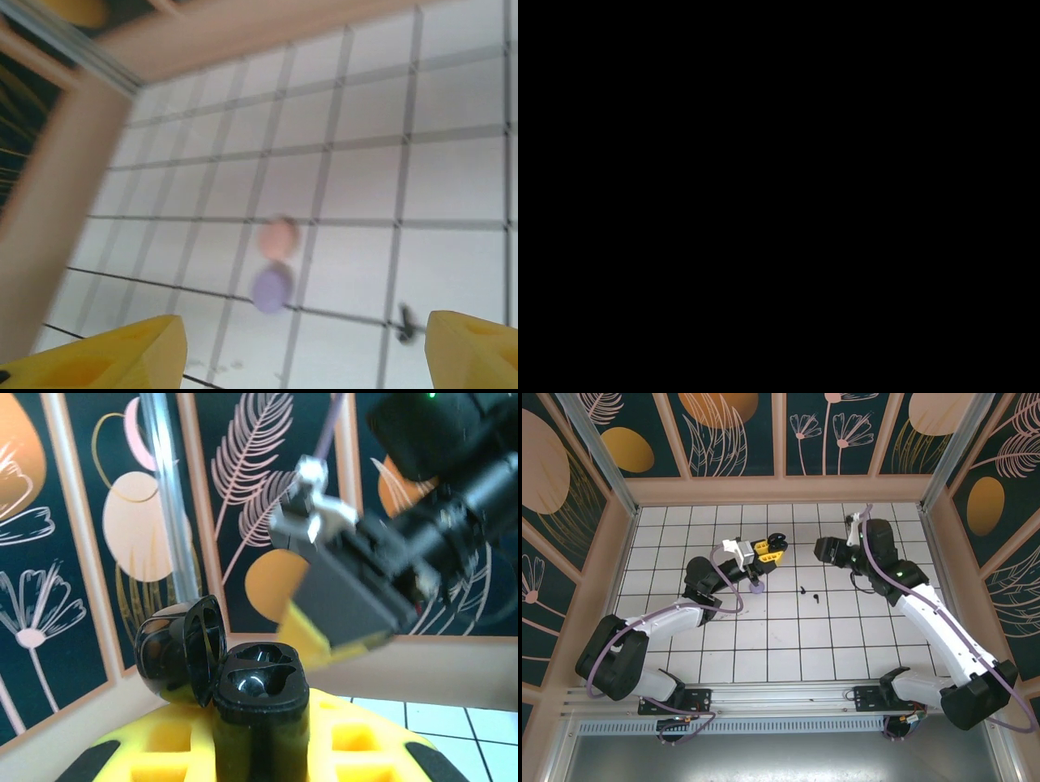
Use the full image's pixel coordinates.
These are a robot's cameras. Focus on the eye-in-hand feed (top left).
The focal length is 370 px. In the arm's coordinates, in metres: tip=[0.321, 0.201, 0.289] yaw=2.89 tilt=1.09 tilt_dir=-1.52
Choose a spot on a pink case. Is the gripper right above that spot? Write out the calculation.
Pink case: pixel (280, 236)
Spot straight below the gripper: (471, 387)
Error right in the picture ≈ -0.167 m
Error up in the picture ≈ 0.165 m
Picture right, in the arm's axes = (cos(yaw), sin(yaw)) = (cos(2.89), sin(2.89)) = (-0.969, 0.249)
Picture up, in the arm's axes = (-sin(yaw), cos(yaw)) = (-0.249, -0.969)
Move = error right × picture right + error up × picture up = -0.167 × (-0.969, 0.249) + 0.165 × (-0.249, -0.969) = (0.121, -0.201) m
Target = tip + move = (0.321, 0.201) + (0.121, -0.201) = (0.442, 0.000) m
Length of the move = √(0.121² + (-0.201)²) = 0.235 m
Lined up (within 0.02 m)? 0.235 ≥ 0.02, so no
